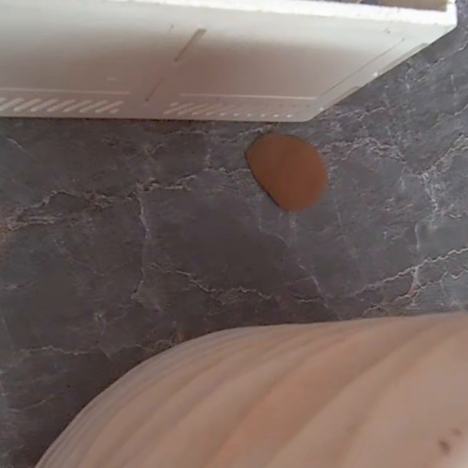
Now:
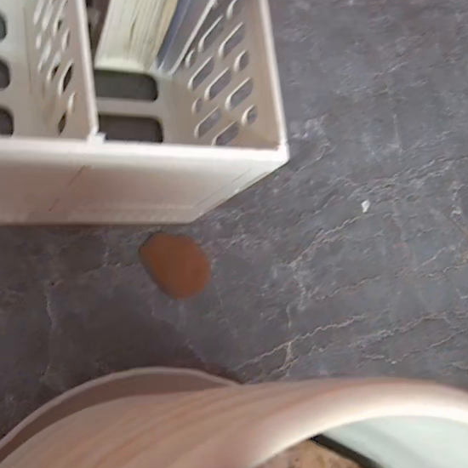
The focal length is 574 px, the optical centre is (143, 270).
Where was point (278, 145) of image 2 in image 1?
[445, 4]
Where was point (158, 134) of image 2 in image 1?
hidden
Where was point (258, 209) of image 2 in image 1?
[386, 108]
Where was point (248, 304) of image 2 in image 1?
[369, 220]
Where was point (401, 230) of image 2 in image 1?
out of view
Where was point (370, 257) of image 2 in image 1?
out of view
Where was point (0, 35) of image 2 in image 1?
out of view
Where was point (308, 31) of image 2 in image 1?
out of view
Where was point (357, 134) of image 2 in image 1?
out of view
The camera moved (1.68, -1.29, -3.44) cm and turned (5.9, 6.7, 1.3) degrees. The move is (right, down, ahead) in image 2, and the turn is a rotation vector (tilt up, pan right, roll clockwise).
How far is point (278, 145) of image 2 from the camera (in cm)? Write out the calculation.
Match in image 1: (445, 4)
Lens distortion: small, but non-square pixels can throw off triangulation
Estimated depth: about 23.1 cm
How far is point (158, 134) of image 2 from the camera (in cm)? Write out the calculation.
Match in image 1: hidden, so can't triangulate
Estimated depth: about 31.0 cm
